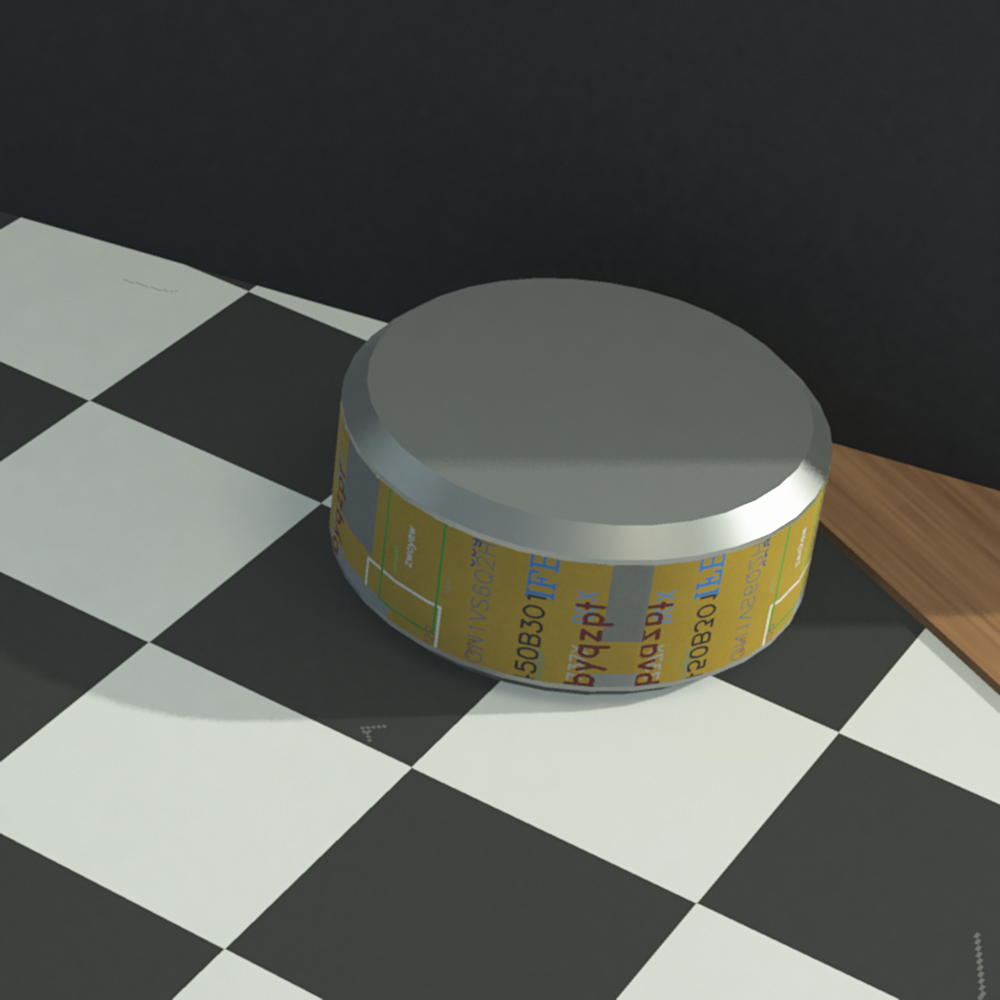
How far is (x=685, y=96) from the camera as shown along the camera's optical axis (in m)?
0.526

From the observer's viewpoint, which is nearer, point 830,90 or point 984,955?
point 984,955

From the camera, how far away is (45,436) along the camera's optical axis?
1.736 feet

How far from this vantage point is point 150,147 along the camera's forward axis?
0.573 m

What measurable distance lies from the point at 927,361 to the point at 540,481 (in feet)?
0.327

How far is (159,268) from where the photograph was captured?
58.2 cm

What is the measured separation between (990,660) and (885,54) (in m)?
0.108

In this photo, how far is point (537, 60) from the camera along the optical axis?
533mm

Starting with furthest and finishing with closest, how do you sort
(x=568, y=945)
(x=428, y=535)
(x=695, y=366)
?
(x=695, y=366)
(x=428, y=535)
(x=568, y=945)

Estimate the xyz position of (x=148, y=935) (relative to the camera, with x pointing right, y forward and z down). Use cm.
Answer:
(-5.2, 42.6, 6.4)

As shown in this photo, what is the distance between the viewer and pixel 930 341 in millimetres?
534

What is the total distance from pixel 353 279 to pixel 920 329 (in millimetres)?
114

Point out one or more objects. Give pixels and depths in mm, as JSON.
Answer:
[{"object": "can", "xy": [577, 485], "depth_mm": 472}]

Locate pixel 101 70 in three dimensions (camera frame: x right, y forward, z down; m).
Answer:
(-0.078, 0.567, -0.084)

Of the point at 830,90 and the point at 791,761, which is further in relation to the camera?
the point at 830,90

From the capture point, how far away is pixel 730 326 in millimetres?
519

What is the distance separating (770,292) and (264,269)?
0.105 meters

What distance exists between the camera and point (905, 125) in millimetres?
514
